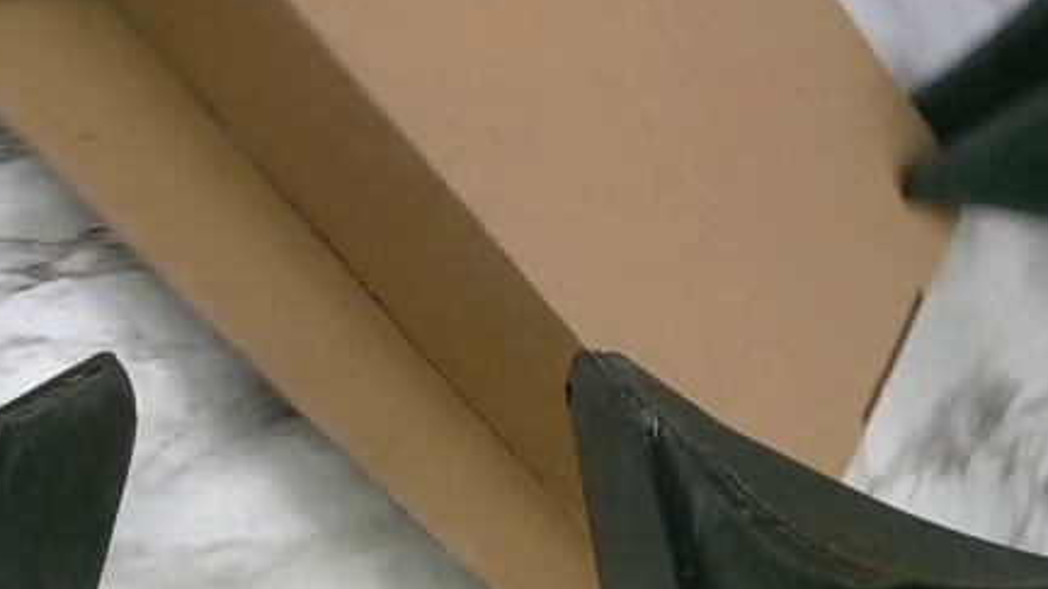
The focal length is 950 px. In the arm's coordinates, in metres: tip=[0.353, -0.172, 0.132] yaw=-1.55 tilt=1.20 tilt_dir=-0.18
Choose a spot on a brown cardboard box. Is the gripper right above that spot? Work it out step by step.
Brown cardboard box: pixel (440, 54)
Where the gripper would land: (159, 435)
Offset right in the image ~ 0.047 m
Offset up in the image ~ 0.090 m
Image right, in the arm's axes = (cos(yaw), sin(yaw)) = (cos(-1.55), sin(-1.55)) = (0.021, -1.000)
Image up, in the arm's axes = (-sin(yaw), cos(yaw)) = (1.000, 0.021)
Move = offset right * image right + offset up * image up = 0.047 * (0.021, -1.000) + 0.090 * (1.000, 0.021) = (0.091, -0.045) m
Target = tip + move = (0.353, -0.172) + (0.091, -0.045) = (0.444, -0.217) m
Length of the move = sqrt(0.091**2 + (-0.045)**2) = 0.102 m
Lined up (within 0.02 m)? 0.102 >= 0.02, so no
